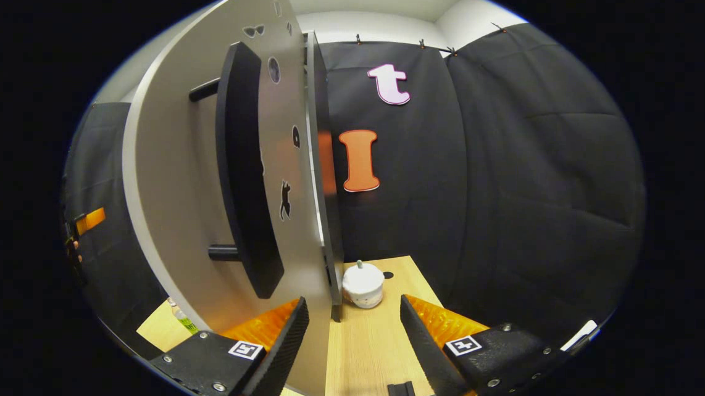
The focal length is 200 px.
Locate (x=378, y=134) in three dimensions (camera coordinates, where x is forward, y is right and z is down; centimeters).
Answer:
(76.3, 10.7, -29.8)

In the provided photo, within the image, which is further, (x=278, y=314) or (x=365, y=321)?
(x=365, y=321)

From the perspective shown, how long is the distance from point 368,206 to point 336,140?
1.114 feet

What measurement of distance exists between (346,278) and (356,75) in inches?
35.56

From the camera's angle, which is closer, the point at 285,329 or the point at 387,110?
the point at 285,329

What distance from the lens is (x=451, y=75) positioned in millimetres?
698

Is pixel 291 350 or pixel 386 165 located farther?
pixel 386 165

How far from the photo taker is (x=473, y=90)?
626 mm

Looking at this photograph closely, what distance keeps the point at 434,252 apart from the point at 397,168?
0.494m

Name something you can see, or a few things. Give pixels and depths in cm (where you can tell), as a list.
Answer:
- door (183, 186)
- white lidded pot (363, 284): 51.5 cm
- bottle (184, 318)

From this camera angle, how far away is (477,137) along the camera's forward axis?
27.30 inches

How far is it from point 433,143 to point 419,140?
66 millimetres

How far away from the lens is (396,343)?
36.8 cm

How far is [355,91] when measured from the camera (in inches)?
28.51

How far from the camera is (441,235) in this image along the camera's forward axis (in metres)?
0.845

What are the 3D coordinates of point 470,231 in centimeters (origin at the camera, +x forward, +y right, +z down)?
(80.1, 56.0, 17.2)

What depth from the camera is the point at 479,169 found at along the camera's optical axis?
0.717 m

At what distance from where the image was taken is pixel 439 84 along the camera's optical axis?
0.703 meters
